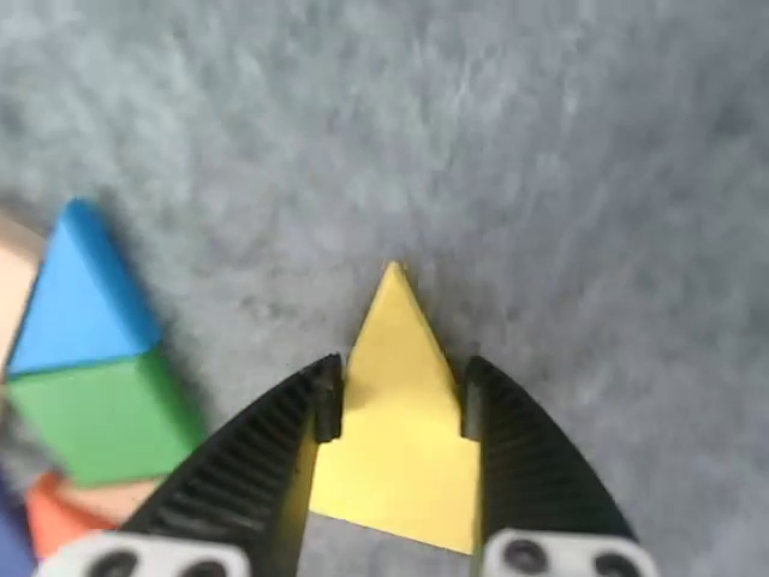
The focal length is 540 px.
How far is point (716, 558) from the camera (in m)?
0.152
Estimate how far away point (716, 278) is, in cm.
11.1
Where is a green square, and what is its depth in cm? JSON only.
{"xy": [115, 421], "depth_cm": 12.9}
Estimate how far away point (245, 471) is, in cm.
8.9
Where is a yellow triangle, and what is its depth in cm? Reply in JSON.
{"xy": [399, 475], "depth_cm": 13.2}
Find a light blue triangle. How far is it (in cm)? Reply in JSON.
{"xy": [87, 317], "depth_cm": 11.6}
